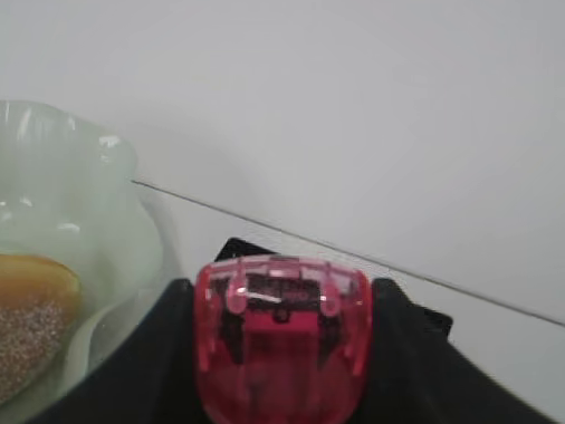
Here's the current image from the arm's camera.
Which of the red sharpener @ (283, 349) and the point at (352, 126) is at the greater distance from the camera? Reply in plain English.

Between the red sharpener @ (283, 349) and the point at (352, 126), the greater distance from the camera belongs to the point at (352, 126).

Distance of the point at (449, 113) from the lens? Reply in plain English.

From the viewpoint of this photo, the point at (449, 113) is 36.0cm away.

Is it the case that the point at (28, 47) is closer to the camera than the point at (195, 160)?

no

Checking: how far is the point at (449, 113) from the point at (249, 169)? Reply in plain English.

As the crow flies, the point at (449, 113) to the point at (249, 169) is 13.8cm.

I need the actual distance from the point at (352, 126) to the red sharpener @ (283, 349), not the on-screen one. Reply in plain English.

Measured in 3D, the distance from the point at (352, 126) to the red sharpener @ (283, 349) is 26.5cm.

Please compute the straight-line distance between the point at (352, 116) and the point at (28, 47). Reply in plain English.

Going straight from the point at (352, 116) to the point at (28, 47) covers 27.5cm.

